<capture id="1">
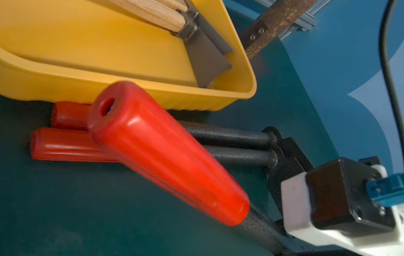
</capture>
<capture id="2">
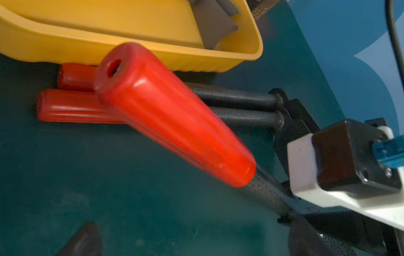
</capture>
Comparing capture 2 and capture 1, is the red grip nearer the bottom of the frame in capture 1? yes
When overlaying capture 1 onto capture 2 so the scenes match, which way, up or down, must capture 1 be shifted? up
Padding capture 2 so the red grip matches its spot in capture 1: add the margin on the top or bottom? top
